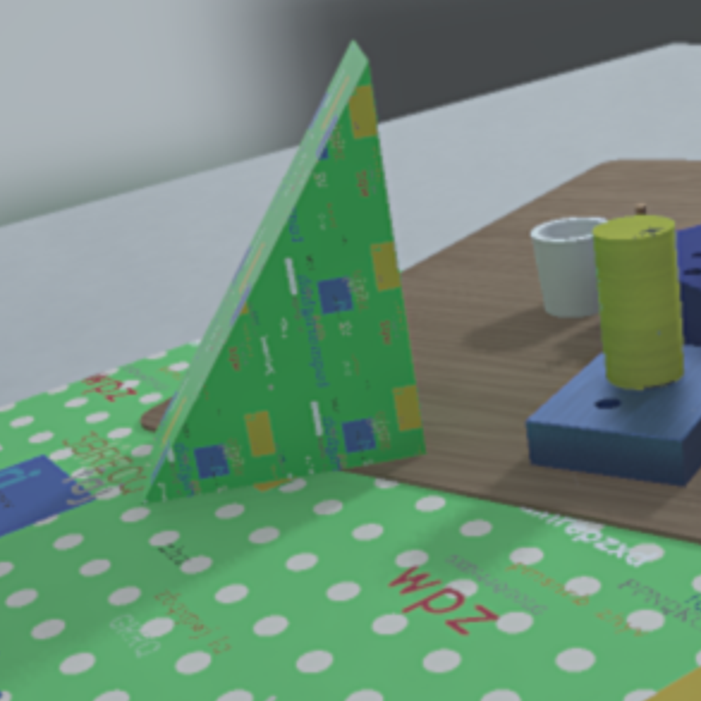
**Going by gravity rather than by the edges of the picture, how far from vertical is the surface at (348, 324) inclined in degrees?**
0°.

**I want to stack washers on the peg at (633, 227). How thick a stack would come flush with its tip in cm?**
5.3 cm.

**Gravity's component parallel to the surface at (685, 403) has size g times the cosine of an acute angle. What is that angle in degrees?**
90°.

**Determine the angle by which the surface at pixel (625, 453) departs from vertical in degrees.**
0°.

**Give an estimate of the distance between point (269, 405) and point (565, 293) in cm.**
17.1 cm.

